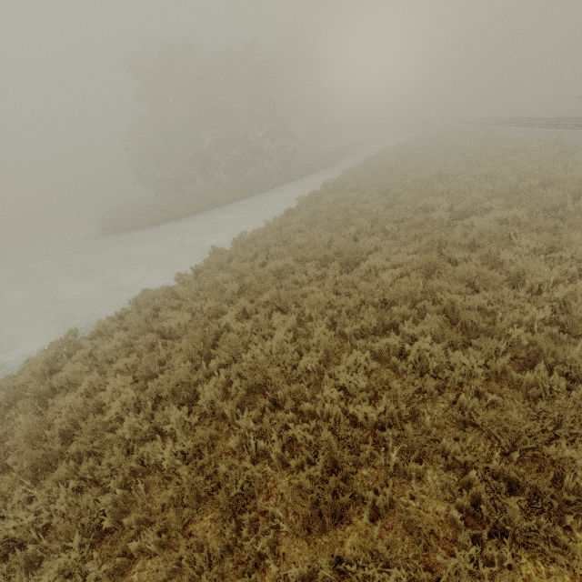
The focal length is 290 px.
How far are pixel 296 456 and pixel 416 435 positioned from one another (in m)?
1.66

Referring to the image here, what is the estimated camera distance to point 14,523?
147 inches

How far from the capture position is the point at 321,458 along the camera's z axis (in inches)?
142

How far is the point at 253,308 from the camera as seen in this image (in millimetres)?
7973

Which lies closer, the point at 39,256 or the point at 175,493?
the point at 175,493

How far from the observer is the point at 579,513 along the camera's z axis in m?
2.74

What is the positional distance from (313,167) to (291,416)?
3404 cm

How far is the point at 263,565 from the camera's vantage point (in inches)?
126

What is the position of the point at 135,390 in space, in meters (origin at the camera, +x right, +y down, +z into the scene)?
(-3.18, 2.04, 5.97)

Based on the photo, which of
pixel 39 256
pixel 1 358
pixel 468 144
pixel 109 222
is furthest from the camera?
pixel 109 222

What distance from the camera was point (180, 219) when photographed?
26.6m

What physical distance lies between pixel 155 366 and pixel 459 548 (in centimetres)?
615

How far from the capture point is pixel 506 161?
50.6 feet

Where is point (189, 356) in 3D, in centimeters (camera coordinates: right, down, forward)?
(-224, 146, 644)

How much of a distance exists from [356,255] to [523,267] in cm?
406

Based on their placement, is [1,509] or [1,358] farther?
[1,358]

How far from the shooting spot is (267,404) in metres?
4.91

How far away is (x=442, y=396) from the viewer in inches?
177

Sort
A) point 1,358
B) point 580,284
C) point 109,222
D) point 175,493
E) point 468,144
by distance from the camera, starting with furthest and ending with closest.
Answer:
point 109,222 > point 468,144 > point 1,358 > point 580,284 > point 175,493

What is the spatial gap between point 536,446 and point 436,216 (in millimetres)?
8203

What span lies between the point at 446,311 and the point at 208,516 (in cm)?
567

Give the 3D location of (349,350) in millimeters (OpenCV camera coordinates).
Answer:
(1164, 1183, 5777)

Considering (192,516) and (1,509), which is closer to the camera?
(192,516)
